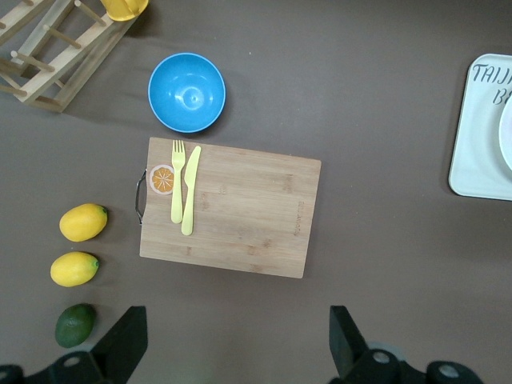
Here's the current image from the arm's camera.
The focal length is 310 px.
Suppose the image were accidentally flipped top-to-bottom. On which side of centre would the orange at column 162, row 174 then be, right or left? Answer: Left
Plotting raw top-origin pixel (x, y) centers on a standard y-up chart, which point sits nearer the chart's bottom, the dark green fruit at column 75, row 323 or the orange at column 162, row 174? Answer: The orange
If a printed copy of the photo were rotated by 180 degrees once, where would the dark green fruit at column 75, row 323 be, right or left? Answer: Right
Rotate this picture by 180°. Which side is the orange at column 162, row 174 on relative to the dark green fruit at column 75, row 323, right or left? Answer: Left
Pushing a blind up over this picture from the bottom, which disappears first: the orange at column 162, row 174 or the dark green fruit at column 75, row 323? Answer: The dark green fruit
